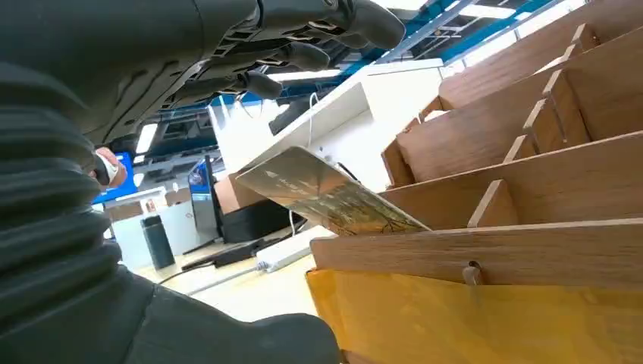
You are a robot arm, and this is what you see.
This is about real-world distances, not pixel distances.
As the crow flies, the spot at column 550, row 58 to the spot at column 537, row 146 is 11.1 centimetres.
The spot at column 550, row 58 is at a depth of 18.9 centimetres.
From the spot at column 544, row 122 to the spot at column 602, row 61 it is 4.3 centimetres.
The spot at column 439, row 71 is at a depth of 61.0 centimetres.
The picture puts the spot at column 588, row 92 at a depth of 13.9 centimetres.
